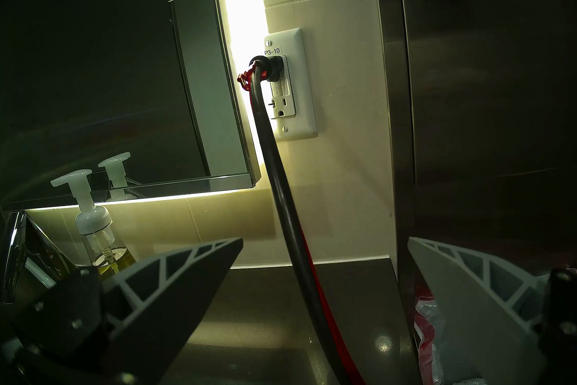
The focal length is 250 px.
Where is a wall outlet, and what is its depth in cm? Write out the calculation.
Position in the image: (292, 87)
Edges: (278, 32), (295, 139)
Apparent size = √((295 − 278)² + (139 − 32)²) = 108 px
Real size ≈ 12.1 cm
Depth = focal length × real size ÷ apparent size = 250 × 12.1 ÷ 108 = 28.0 cm
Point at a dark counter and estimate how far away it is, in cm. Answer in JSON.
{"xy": [266, 327], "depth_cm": 26.7}
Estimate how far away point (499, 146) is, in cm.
29.0
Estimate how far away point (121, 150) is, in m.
0.274
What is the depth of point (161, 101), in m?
0.247
